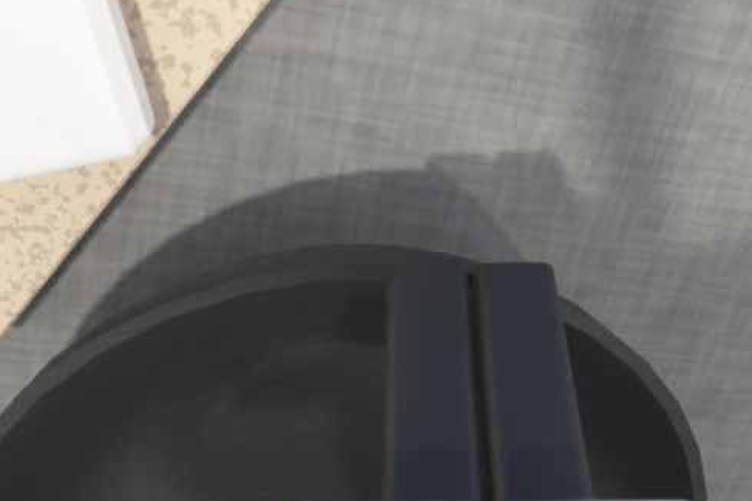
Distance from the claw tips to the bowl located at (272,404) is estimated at 0.09 m.
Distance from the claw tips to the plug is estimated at 0.08 m.
